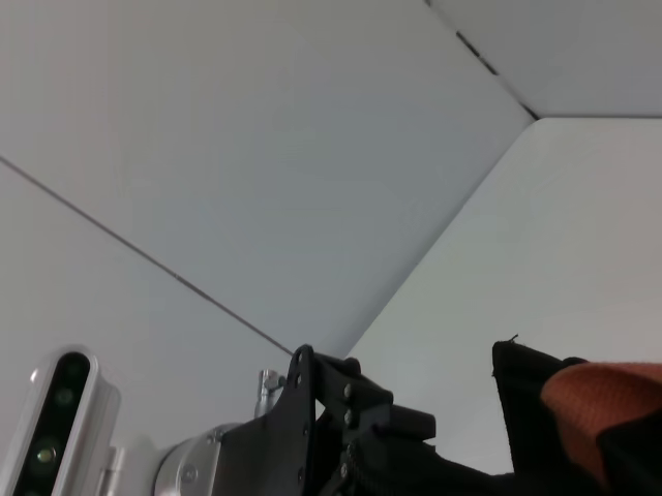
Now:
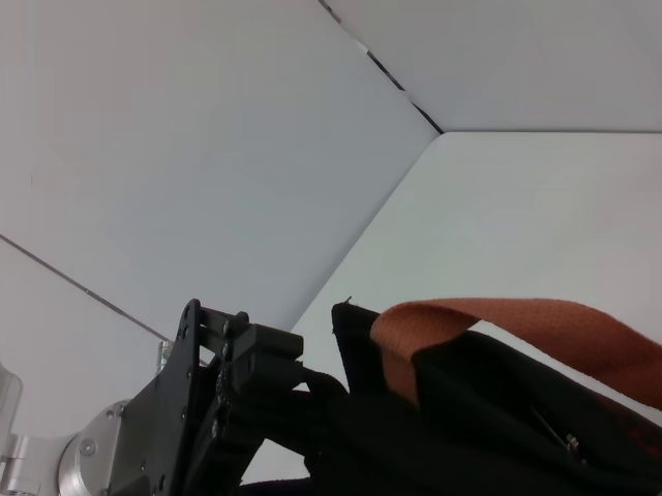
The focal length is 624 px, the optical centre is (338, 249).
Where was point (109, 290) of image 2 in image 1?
[195, 276]
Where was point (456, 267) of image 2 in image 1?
[552, 264]
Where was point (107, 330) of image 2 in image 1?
[192, 314]
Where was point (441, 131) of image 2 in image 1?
[536, 117]
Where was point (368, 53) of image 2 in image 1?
[458, 34]
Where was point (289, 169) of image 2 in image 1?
[373, 157]
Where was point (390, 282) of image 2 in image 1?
[477, 277]
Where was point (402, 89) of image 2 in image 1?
[496, 73]
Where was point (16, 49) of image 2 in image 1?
[111, 36]
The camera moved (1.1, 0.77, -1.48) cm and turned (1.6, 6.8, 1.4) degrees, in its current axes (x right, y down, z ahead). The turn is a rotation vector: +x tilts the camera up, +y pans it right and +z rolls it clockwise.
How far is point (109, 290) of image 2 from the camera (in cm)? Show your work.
Same point in image 1: (195, 276)
Lens distortion: small
Corrected for the turn = (195, 276) rotated by (-1.6, -6.8, -1.4) degrees = (115, 299)
Shift in y = 299 − 290 = 9 px, too small to triangulate
Estimated depth ≈ 65.4 cm
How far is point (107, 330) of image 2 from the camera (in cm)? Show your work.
Same point in image 1: (192, 314)
Lens distortion: small
Corrected for the turn = (192, 314) rotated by (-1.6, -6.8, -1.4) degrees = (113, 339)
Shift in y = 339 − 330 = 9 px, too small to triangulate
Estimated depth ≈ 66.0 cm
